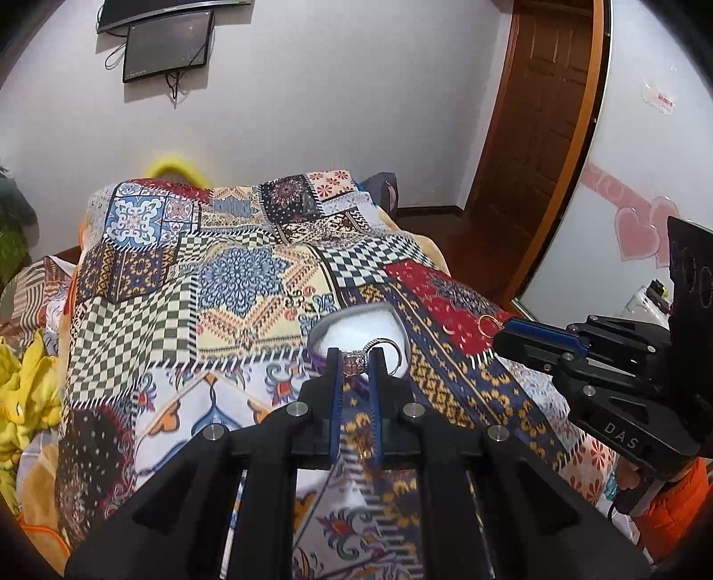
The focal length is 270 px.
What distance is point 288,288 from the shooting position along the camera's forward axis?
32.3 centimetres

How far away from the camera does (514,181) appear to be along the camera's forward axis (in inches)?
63.09

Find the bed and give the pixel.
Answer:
(134, 312)

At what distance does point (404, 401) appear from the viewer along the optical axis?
8.6cm

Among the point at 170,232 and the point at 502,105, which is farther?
the point at 502,105

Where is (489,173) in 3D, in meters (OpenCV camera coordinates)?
(1.002, -0.865, 1.783)

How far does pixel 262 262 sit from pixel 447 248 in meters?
1.615

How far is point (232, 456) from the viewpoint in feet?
0.202

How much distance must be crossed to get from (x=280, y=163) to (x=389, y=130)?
678 millimetres

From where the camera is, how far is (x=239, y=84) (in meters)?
0.917

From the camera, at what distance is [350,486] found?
173 millimetres

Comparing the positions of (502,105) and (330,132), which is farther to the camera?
(502,105)

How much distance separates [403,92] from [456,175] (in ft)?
2.888

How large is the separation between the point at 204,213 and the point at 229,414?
445mm

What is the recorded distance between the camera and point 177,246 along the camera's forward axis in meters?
0.441

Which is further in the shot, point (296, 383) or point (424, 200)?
point (424, 200)

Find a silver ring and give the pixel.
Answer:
(358, 362)

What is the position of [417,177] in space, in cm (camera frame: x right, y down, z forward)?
(42.7, -77.4, 179.3)

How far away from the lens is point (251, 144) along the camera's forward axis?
1146 millimetres
